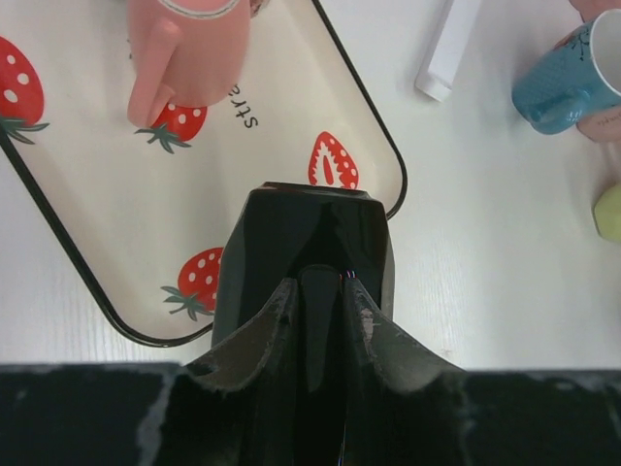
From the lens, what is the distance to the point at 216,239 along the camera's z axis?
32.7cm

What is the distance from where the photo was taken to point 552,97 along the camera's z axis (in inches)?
15.08

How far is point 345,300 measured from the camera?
118mm

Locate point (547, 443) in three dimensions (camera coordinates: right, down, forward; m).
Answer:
(0.017, 0.015, 0.029)

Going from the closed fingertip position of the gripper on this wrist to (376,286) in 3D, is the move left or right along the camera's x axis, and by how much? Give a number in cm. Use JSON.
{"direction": "right", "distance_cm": 2.1}

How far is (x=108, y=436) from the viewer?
0.102 ft

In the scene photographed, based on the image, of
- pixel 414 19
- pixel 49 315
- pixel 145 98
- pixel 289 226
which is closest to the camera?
pixel 289 226

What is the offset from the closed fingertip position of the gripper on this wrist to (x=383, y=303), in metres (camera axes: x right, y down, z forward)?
(0.024, 0.008, 0.009)

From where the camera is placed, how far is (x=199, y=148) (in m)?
0.331

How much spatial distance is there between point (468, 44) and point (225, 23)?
0.287 m

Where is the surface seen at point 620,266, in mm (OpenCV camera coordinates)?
(357, 39, 465)

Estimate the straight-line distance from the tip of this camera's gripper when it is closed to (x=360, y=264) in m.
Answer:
0.018

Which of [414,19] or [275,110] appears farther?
[414,19]

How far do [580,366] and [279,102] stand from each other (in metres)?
0.411

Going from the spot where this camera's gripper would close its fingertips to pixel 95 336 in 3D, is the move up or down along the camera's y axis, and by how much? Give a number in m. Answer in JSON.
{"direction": "down", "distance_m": 0.053}

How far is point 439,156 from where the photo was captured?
1.315ft

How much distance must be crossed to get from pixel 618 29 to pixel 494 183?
0.169m

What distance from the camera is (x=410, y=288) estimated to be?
0.378 m

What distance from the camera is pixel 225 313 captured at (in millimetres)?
168

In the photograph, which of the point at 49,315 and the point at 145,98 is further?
the point at 49,315

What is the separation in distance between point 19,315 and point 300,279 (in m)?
0.240

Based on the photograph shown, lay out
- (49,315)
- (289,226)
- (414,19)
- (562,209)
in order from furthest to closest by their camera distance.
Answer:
(562,209), (414,19), (49,315), (289,226)

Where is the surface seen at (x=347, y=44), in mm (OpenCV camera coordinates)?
(34, -173, 381)

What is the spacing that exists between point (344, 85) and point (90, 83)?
20.2 centimetres

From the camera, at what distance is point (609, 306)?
45.4 centimetres

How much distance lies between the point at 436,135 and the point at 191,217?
9.51 inches

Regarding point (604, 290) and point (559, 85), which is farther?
point (604, 290)
